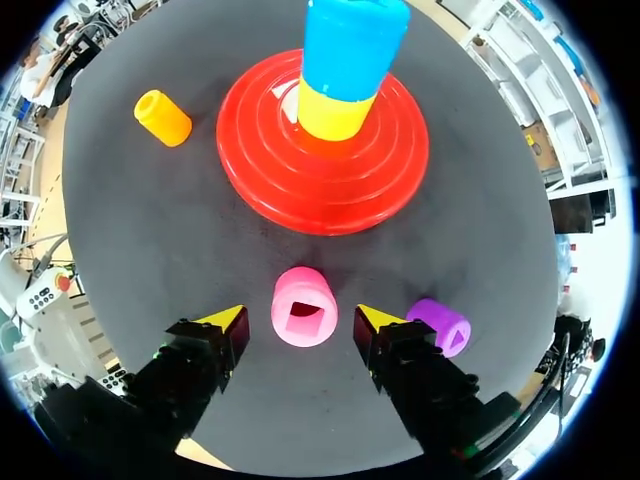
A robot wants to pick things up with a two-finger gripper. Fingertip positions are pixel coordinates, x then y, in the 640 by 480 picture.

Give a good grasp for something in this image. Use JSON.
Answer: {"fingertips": [[259, 302], [346, 295]]}

